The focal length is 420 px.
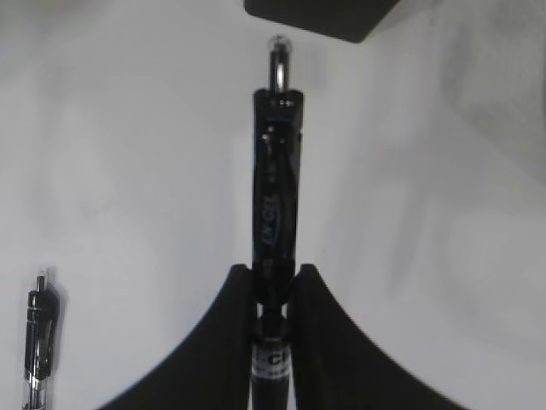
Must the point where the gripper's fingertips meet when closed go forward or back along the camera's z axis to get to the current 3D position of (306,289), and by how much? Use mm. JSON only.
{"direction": "back", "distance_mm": 22}

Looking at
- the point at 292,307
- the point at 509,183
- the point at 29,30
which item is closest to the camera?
the point at 292,307

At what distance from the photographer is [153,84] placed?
24.4cm

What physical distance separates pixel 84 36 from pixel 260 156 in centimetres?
19.6

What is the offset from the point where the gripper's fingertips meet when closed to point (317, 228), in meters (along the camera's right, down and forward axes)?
(0.028, -0.001, 0.135)

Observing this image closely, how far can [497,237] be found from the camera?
0.264 metres

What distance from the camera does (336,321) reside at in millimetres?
86

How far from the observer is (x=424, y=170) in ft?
0.848

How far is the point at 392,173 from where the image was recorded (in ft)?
0.844

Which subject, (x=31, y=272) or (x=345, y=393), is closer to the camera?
(x=345, y=393)

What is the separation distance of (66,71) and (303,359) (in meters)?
0.221

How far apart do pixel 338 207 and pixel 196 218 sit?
86mm

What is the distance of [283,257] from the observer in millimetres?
103

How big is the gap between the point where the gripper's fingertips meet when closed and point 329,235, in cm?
14.0

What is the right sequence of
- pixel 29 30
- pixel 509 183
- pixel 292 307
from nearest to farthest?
pixel 292 307 → pixel 29 30 → pixel 509 183

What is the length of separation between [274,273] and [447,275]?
7.66 inches

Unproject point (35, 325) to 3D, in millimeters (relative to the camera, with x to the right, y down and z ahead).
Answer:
(-135, 77, 238)

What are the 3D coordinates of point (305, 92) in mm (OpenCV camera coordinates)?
(19, -57, 251)

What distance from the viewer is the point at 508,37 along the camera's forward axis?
0.257 meters

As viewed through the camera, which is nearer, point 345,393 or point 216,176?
point 345,393

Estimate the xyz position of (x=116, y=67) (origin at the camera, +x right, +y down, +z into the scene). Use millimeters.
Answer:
(-91, -70, 242)

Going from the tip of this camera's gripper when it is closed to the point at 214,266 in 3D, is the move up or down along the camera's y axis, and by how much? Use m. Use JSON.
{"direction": "down", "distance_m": 0.021}

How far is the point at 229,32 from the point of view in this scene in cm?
24.5

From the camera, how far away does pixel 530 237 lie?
0.265m

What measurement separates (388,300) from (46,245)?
207 mm

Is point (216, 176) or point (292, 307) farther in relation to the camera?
point (216, 176)

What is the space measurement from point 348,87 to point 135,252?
6.33 inches
